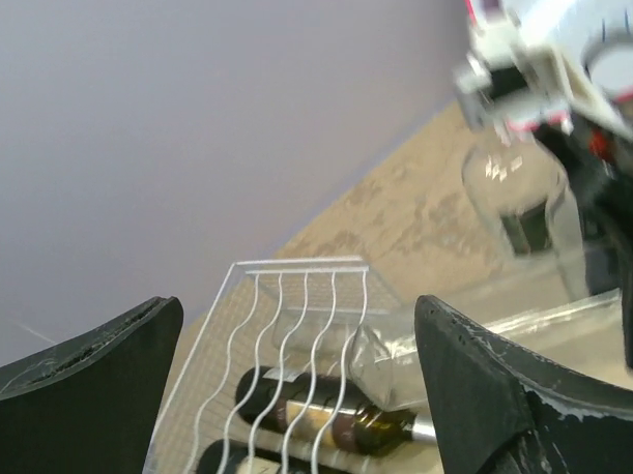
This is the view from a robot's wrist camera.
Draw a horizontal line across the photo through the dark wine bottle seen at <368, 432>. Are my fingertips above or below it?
The fingertips appear above the dark wine bottle seen at <368, 432> in the photo.
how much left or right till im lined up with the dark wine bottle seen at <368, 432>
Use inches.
With respect to the gripper tips, the lateral displacement of the dark wine bottle seen at <368, 432> is 2.3 in right.
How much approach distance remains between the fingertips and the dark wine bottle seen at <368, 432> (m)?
Along the tool axis, the dark wine bottle seen at <368, 432> sits beyond the tool tip by 0.067 m.
